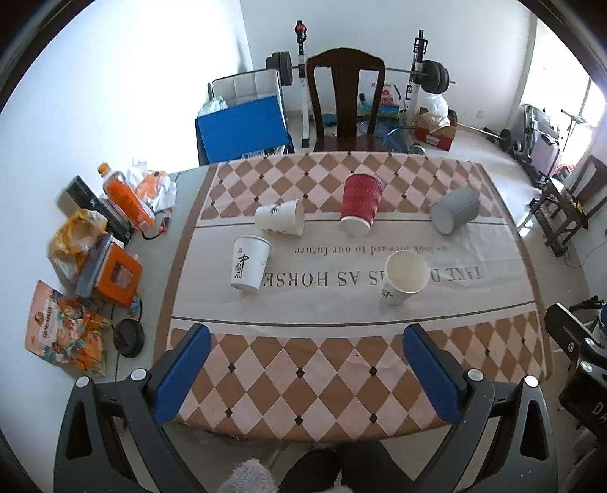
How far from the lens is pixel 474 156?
174.9 centimetres

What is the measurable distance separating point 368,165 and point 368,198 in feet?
0.676

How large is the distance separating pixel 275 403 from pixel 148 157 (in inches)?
33.82

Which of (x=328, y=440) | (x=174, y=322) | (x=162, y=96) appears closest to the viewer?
(x=328, y=440)

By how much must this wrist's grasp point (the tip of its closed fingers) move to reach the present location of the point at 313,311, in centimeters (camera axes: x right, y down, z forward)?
(1.5, 6.1, 27.4)

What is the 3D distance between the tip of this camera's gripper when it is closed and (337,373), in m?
0.271

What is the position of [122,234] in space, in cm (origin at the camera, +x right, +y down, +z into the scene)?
(-51.5, -6.5, 50.6)

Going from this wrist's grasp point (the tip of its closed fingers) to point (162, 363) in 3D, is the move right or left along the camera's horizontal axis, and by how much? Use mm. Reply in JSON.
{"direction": "left", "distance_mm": 58}

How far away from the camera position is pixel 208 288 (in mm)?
441

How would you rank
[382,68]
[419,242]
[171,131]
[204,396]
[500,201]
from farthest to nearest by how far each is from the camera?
1. [382,68]
2. [171,131]
3. [500,201]
4. [419,242]
5. [204,396]

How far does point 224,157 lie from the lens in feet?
3.529

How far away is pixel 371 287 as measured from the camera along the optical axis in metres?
0.417

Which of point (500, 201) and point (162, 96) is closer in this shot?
point (500, 201)

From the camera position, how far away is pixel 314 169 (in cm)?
59.2

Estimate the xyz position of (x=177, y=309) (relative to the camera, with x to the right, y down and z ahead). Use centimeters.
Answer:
(-26.4, 10.8, 42.3)

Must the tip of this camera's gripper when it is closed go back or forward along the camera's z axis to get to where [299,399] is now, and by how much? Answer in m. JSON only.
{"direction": "forward", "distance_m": 0.197}

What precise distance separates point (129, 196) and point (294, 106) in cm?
214.7

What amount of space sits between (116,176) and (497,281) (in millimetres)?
913

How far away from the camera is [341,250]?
0.462 m

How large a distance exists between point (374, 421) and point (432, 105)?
223.7cm

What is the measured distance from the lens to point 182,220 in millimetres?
545

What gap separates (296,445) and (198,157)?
144.6 centimetres

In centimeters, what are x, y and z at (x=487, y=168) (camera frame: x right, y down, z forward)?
(179.9, -88.0, 165.1)

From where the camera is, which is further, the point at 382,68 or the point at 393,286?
the point at 382,68

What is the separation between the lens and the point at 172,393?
68mm

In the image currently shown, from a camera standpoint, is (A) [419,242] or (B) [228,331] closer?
(B) [228,331]

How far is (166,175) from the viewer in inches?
24.01
